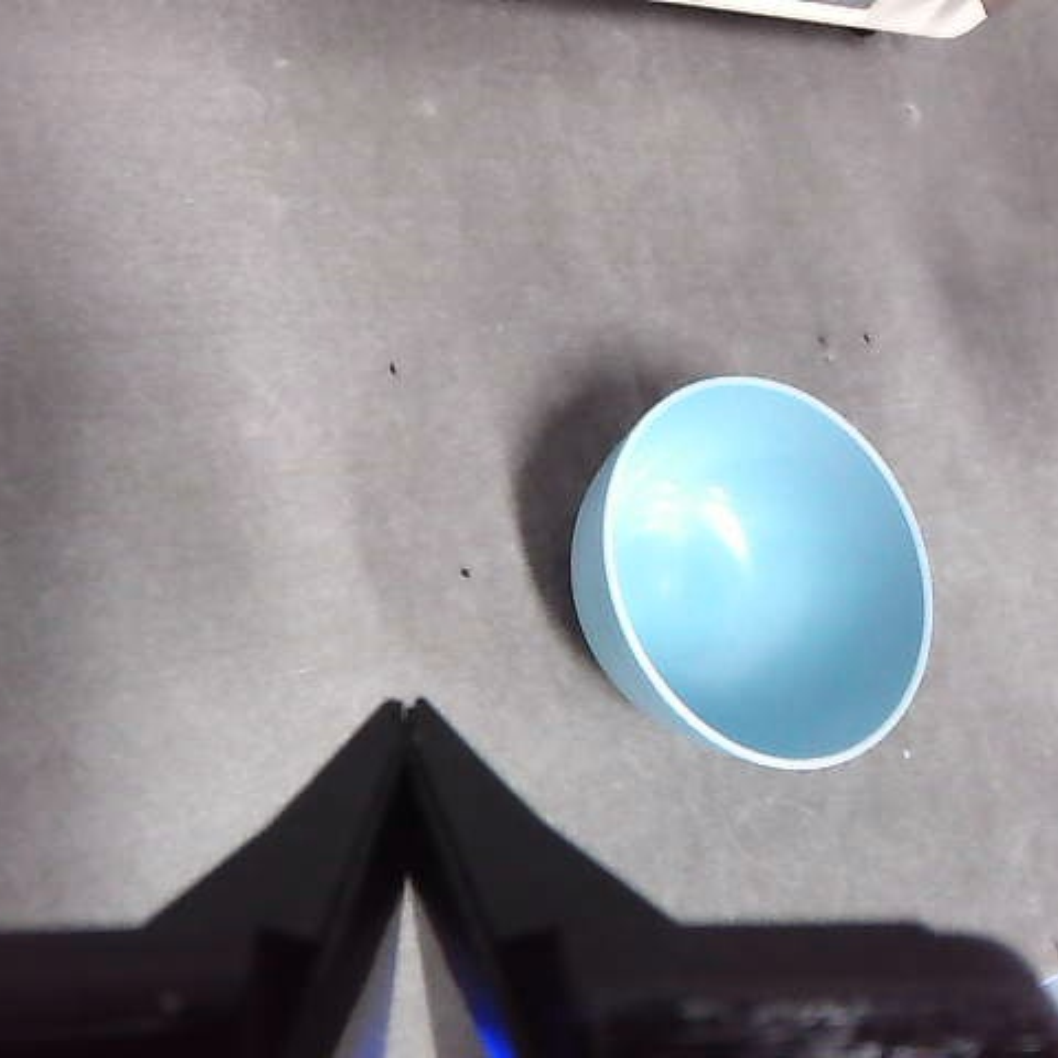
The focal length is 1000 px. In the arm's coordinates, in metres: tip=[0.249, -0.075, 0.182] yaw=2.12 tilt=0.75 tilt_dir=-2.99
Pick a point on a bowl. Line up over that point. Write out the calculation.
Bowl: pixel (752, 578)
Where the gripper would land: (200, 826)
Gap right in the picture ≈ 0.187 m
Gap up in the picture ≈ 0.086 m
Picture right, in the arm's axes = (cos(yaw), sin(yaw)) = (cos(2.12), sin(2.12)) = (-0.522, 0.853)
Picture up, in the arm's axes = (-sin(yaw), cos(yaw)) = (-0.853, -0.522)
Move = gap right × picture right + gap up × picture up = 0.187 × (-0.522, 0.853) + 0.086 × (-0.853, -0.522) = (-0.171, 0.115) m
New position = tip + move = (0.249, -0.075) + (-0.171, 0.115) = (0.078, 0.040) m
Length of the move = √((-0.171)² + 0.115²) = 0.206 m
Lined up already (within 0.02 m)? 0.206 ≥ 0.02, so no
